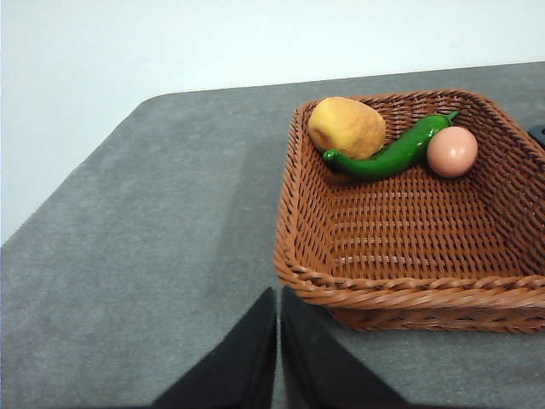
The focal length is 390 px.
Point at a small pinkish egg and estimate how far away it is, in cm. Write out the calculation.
Position in the image: (453, 146)
Edges: (440, 175), (463, 128)
Span in pixels = sqrt((463 - 440)^2 + (175 - 128)^2) = 52 px
Real span ≈ 4.8 cm
Distance = focal length * real span / span in pixels = 390 * 4.8 / 52 = 36.0 cm
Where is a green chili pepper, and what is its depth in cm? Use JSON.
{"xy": [404, 152], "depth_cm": 37.0}
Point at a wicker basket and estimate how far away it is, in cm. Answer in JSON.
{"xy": [415, 249], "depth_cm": 29.4}
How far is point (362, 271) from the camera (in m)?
0.279
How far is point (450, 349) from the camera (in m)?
0.232
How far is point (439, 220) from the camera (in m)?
0.319
